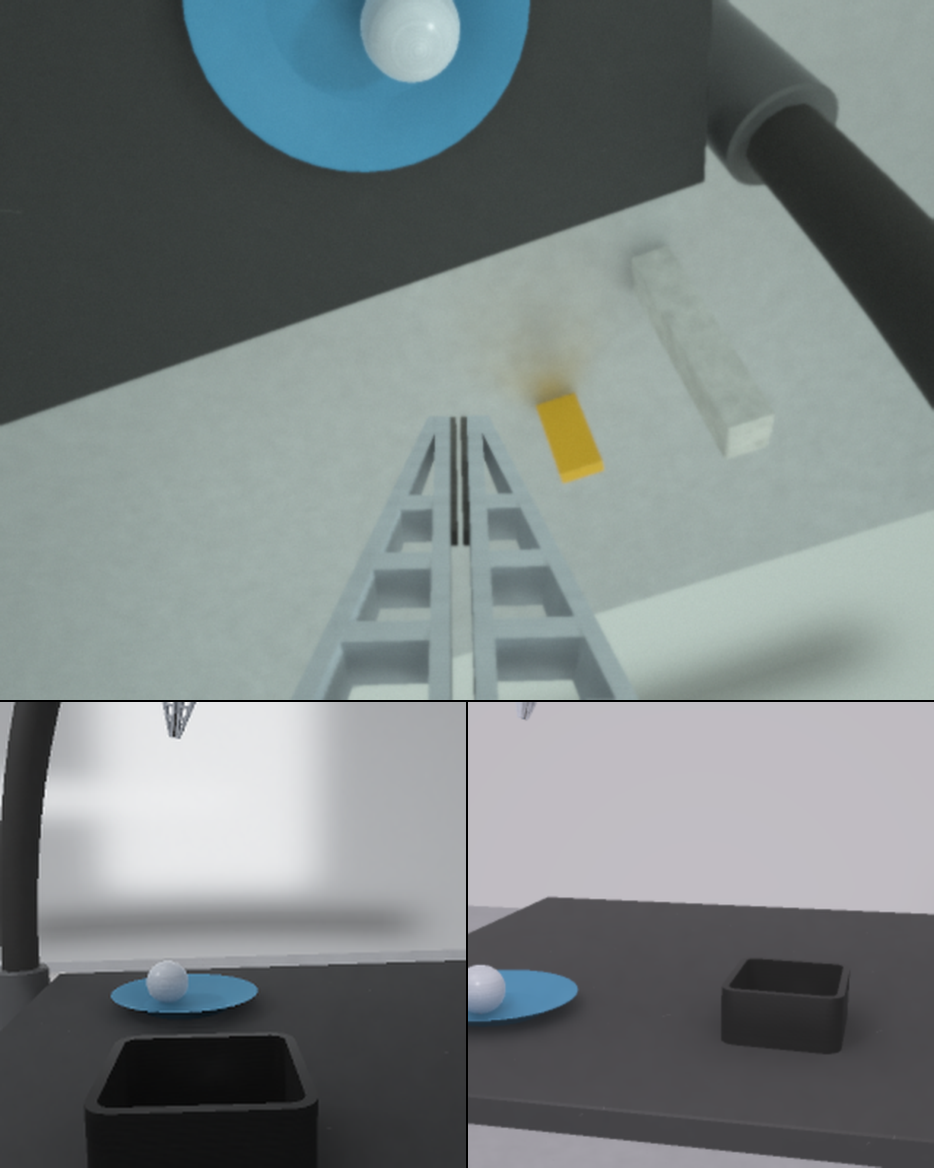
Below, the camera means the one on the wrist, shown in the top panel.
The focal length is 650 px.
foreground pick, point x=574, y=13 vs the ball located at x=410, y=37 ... the ball located at x=410, y=37
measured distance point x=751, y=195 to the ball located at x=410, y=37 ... 164.0 centimeters
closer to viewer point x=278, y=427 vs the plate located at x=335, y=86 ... the plate located at x=335, y=86
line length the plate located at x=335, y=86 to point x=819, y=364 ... 256.0 centimeters
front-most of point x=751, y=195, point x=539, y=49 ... point x=539, y=49
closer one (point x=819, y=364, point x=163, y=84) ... point x=163, y=84
